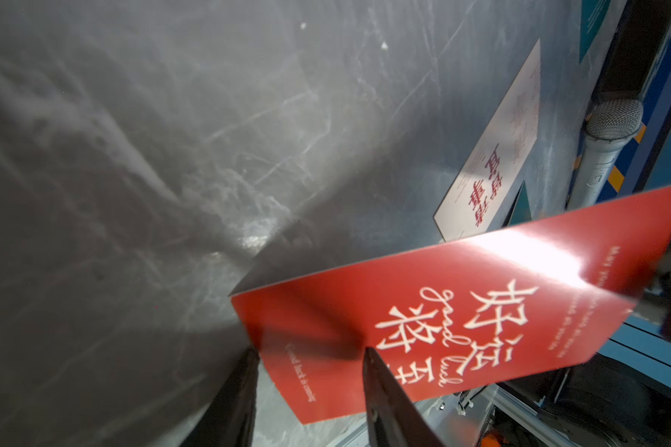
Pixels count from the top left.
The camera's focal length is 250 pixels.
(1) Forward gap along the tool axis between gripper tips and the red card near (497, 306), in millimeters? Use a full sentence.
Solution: Measured along the approach axis, the fingertips are short of the red card near (497, 306) by 9 mm.
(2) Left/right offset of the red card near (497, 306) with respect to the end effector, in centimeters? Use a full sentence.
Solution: The left-right offset of the red card near (497, 306) with respect to the end effector is 7.0 cm to the right.
